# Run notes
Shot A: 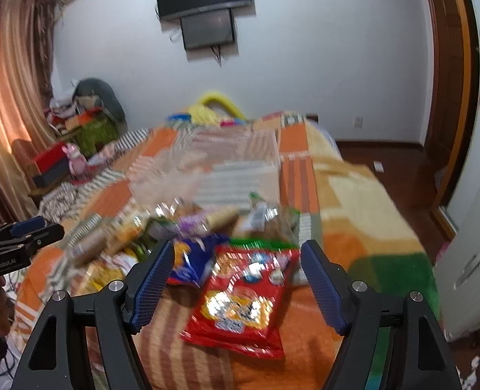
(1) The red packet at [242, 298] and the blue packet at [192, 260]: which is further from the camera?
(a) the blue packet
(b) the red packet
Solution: a
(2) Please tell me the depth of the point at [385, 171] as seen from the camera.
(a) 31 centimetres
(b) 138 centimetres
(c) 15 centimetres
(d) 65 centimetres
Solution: b
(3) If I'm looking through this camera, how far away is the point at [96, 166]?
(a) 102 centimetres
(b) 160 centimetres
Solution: a
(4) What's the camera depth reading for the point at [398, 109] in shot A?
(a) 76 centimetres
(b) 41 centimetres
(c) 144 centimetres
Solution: c
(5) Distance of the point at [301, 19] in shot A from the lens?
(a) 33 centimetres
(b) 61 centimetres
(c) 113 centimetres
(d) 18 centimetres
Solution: c
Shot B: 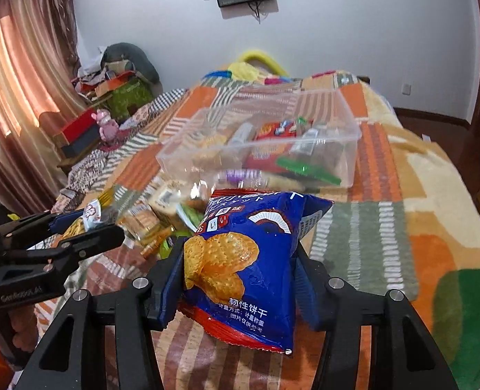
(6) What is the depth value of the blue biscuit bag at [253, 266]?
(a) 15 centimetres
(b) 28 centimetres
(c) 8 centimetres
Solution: c
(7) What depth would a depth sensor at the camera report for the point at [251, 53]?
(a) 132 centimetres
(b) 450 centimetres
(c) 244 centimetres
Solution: a
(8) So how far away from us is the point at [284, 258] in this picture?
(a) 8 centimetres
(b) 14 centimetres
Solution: a
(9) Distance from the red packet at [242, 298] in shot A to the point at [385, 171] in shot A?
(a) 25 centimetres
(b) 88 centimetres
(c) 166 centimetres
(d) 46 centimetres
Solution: c
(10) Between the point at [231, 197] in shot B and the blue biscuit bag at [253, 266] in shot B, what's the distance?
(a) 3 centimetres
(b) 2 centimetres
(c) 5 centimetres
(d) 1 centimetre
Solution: c
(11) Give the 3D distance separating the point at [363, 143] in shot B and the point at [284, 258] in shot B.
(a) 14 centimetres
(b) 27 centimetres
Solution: b
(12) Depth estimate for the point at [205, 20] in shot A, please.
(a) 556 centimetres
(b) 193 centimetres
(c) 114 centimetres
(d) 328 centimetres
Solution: c
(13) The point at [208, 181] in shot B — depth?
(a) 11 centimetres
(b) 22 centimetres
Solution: b
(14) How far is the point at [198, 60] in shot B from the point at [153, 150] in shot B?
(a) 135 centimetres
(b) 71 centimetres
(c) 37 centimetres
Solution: a
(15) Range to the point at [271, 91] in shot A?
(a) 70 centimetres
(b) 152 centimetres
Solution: b
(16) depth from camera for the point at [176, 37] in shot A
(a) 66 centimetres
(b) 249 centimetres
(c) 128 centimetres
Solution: c
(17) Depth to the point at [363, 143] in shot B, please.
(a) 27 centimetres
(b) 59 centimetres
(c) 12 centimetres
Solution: a
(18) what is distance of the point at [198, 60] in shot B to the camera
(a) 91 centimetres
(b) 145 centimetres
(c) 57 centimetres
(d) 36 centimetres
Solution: b
